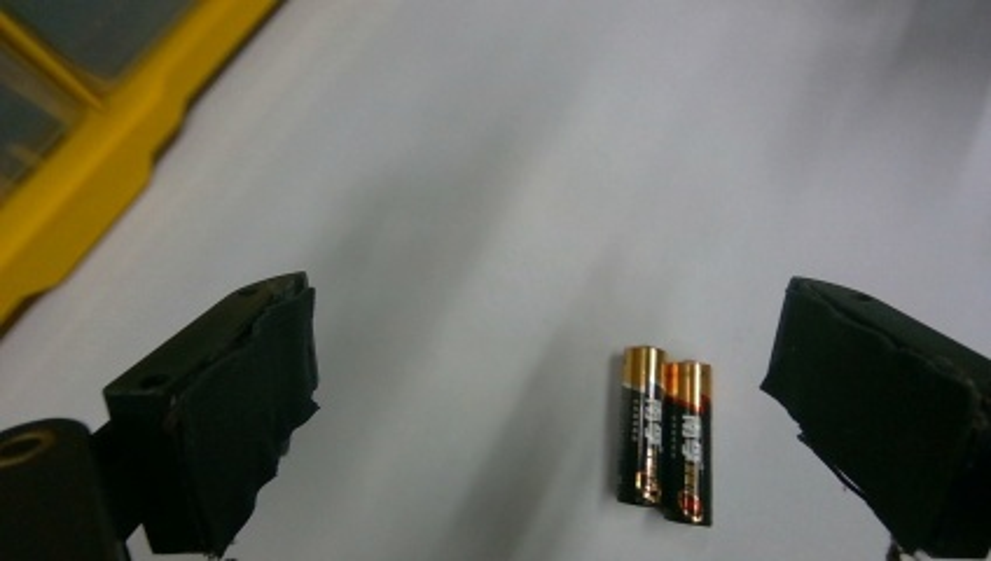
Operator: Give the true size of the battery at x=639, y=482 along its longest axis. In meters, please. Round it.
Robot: 0.05 meters.
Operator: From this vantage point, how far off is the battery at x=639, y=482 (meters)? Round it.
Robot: 0.15 meters.
